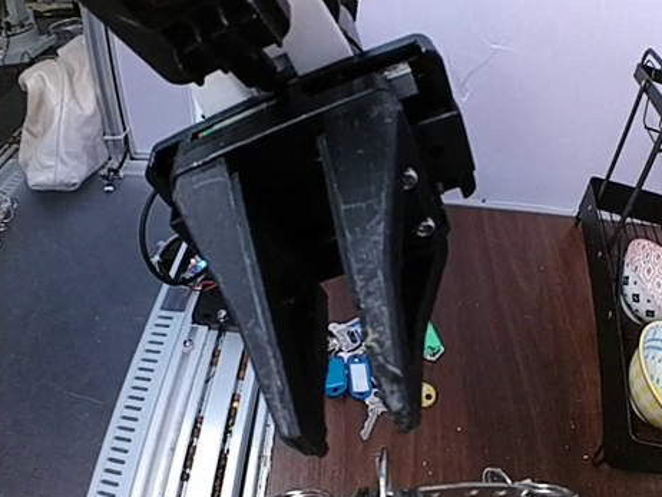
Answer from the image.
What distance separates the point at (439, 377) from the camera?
~452 millimetres
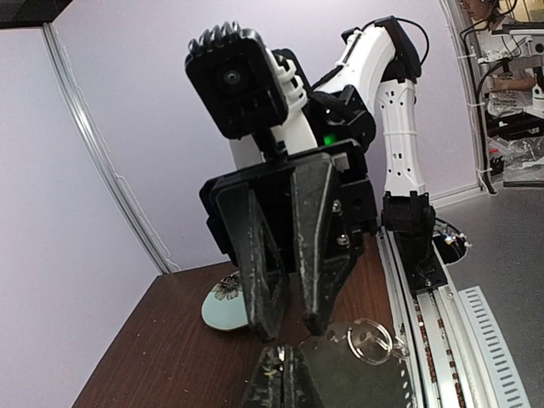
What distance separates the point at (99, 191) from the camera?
~757 millimetres
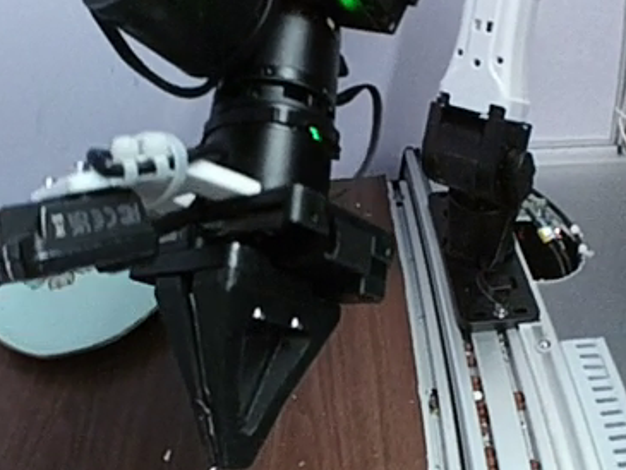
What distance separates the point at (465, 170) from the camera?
~436 millimetres
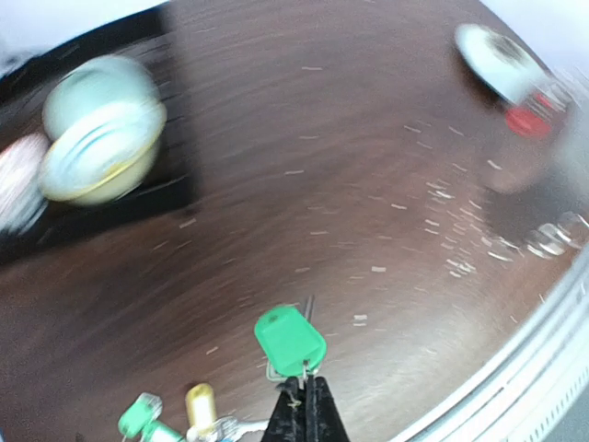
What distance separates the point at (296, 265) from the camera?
~293 millimetres
